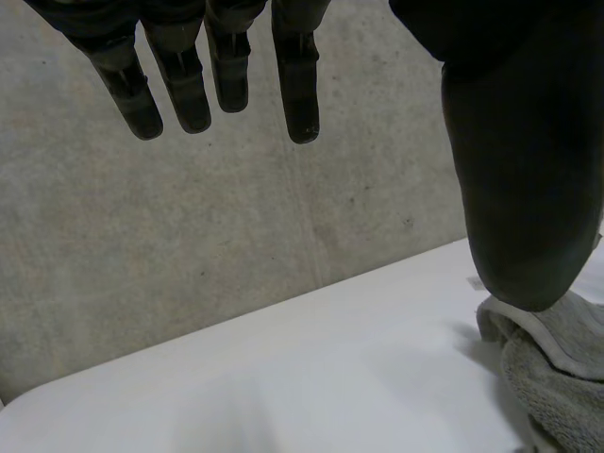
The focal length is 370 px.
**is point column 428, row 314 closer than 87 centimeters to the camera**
yes

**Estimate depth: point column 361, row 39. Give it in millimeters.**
678 millimeters

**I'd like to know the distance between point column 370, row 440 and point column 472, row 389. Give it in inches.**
4.9 inches

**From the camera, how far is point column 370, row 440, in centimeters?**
36.3 centimeters

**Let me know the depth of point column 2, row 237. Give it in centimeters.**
56.9 centimeters

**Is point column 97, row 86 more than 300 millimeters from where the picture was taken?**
yes

